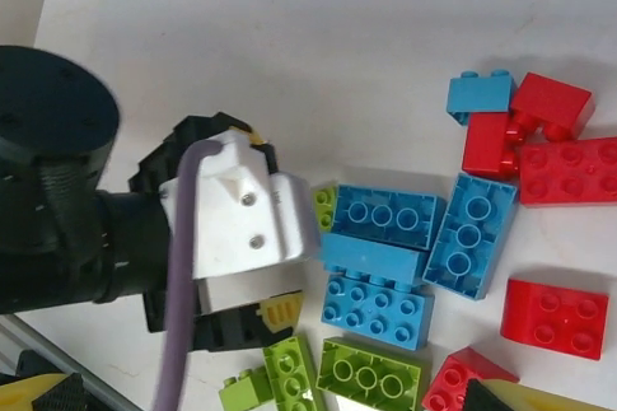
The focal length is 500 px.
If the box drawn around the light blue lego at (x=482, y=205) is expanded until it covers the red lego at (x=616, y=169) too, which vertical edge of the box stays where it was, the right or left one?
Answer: left
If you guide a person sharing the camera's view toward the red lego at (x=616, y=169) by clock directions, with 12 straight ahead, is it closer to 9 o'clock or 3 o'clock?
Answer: 3 o'clock
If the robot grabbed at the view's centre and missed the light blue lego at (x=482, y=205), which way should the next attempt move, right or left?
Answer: right
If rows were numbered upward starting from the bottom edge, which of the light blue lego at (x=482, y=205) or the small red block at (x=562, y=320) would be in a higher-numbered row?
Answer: the light blue lego
